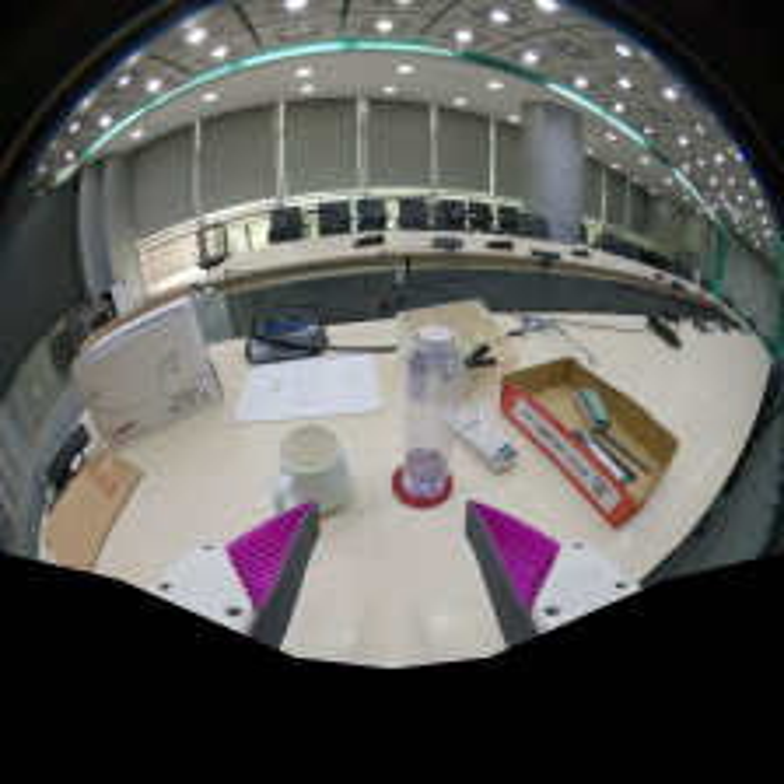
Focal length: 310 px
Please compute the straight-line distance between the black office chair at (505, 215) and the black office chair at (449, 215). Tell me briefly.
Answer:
Straight line: 1286 mm.
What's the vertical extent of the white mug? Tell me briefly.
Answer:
Its top is 99 mm up.
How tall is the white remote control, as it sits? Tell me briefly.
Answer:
I'd say 28 mm.
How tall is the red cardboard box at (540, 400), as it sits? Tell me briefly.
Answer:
It stands 70 mm high.
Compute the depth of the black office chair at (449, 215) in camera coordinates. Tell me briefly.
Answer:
4787 mm, roughly.
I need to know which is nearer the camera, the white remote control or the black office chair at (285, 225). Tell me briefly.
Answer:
The white remote control is nearer the lens.
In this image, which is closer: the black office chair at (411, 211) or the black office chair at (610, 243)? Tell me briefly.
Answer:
Should be the black office chair at (610, 243).
